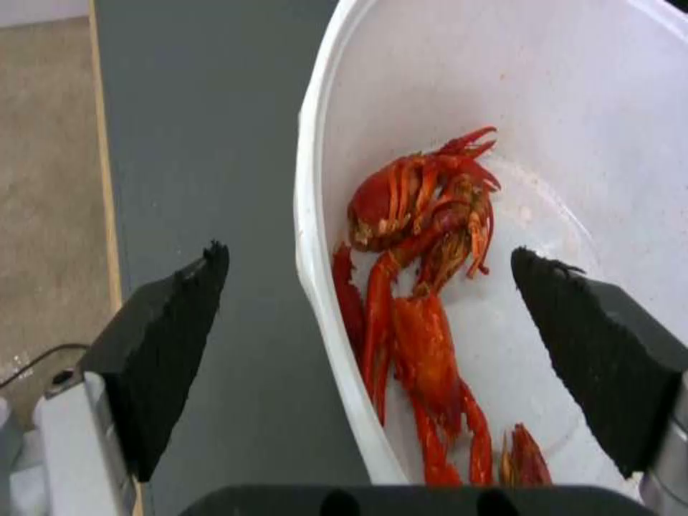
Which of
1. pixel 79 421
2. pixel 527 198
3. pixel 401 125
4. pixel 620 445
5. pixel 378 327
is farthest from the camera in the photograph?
pixel 527 198

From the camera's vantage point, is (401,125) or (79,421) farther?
(401,125)

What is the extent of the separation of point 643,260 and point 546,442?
0.096 meters

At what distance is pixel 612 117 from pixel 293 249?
0.186 m

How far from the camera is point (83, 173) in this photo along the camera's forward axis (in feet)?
3.160

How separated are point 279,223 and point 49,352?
916 millimetres

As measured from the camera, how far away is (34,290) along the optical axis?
84.8 cm

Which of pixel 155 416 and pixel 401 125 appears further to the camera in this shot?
pixel 401 125

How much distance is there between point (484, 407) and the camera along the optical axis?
0.597ft

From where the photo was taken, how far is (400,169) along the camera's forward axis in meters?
0.187

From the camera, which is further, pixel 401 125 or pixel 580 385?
pixel 401 125

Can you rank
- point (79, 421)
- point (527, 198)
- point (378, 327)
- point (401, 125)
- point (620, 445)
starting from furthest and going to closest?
point (527, 198) → point (401, 125) → point (378, 327) → point (620, 445) → point (79, 421)

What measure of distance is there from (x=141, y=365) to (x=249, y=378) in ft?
0.316

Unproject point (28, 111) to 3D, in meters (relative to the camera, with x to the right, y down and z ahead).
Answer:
(-0.909, -0.314, 0.996)

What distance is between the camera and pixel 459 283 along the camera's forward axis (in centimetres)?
20.2

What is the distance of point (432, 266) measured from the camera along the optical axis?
0.180 meters

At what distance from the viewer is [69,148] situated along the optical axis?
980mm

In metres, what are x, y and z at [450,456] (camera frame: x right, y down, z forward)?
(0.051, 0.071, 0.165)

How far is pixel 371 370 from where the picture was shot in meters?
0.166

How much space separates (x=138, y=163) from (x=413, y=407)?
0.586 ft

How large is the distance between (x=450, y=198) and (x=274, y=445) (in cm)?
12.6

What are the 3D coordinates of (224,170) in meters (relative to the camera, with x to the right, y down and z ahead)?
(-0.069, -0.038, 0.202)

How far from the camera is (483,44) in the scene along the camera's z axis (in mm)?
186
